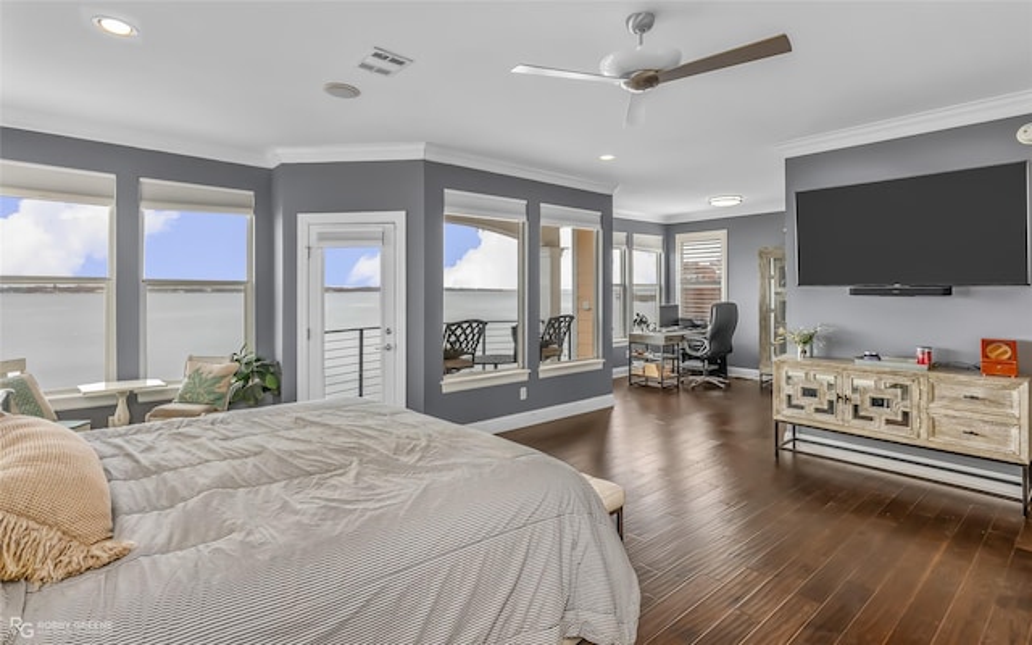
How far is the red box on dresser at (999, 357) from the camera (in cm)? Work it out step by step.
Edge pixels: (998, 338), (998, 376)
Physical size ≈ 24.1 cm
Apparent size = 376 - 338 = 38 px
Focal length ≈ 530 px
Distance from the camera = focal length · physical size / apparent size = 530 · 24.1 / 38 = 336.1 cm
